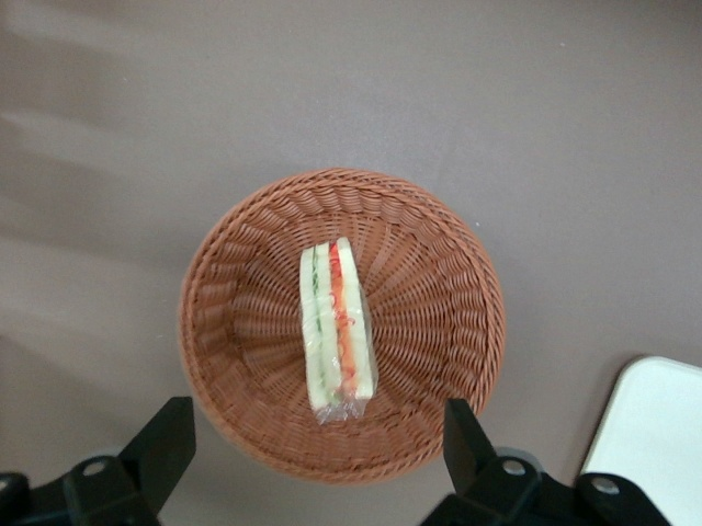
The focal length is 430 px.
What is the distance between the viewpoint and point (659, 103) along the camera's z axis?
0.401 metres

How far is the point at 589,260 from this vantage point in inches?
16.66

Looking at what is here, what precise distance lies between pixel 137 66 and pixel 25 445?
417mm

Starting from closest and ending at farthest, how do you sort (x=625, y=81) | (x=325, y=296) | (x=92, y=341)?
(x=325, y=296), (x=625, y=81), (x=92, y=341)

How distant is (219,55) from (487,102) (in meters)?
0.258

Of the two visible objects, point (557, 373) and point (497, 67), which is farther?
point (557, 373)

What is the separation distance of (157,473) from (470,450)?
88 millimetres

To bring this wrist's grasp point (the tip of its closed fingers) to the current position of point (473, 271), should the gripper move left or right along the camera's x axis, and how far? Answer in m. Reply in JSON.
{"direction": "right", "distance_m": 0.117}

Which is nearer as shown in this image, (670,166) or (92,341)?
(670,166)

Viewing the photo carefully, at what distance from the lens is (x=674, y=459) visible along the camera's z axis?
448mm

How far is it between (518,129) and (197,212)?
0.322 meters

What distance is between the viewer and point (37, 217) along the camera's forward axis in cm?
42.5

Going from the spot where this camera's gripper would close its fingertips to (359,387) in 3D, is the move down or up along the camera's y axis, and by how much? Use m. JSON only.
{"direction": "down", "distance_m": 0.034}

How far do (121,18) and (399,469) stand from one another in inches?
19.62

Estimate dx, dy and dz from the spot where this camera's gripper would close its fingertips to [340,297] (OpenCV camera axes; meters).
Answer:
(0.001, -0.029, 0.186)

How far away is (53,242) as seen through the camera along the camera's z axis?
1.405 ft

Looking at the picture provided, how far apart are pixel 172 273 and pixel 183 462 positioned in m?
0.322

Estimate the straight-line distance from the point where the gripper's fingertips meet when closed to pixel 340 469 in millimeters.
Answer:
278

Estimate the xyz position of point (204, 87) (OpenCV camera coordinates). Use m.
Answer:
(-0.143, -0.174, 0.405)

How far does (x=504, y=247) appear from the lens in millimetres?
422

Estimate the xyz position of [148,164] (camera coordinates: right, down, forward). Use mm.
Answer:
(-202, -102, 416)

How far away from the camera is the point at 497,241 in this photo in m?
0.422

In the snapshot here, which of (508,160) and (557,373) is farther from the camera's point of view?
(557,373)

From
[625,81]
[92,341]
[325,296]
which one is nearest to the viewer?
[325,296]

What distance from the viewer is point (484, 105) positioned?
1.324 feet

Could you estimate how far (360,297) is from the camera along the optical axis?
352 millimetres

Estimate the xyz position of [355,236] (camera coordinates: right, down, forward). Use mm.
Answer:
(2, -31, 406)
